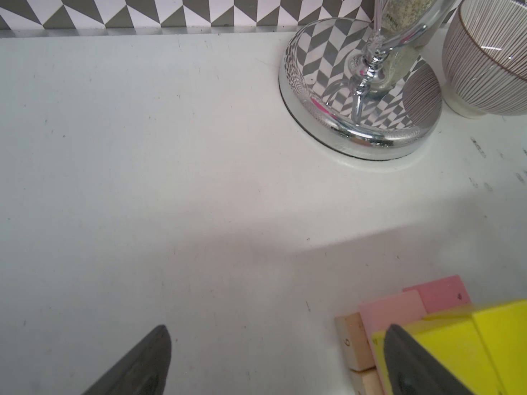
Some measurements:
Operator: Which side of the photo is the yellow cube at x=448, y=337 on, right or left?
Robot: right
Operator: Is it false that the yellow cube at x=448, y=337 sits left of the photo's centre?
Robot: yes
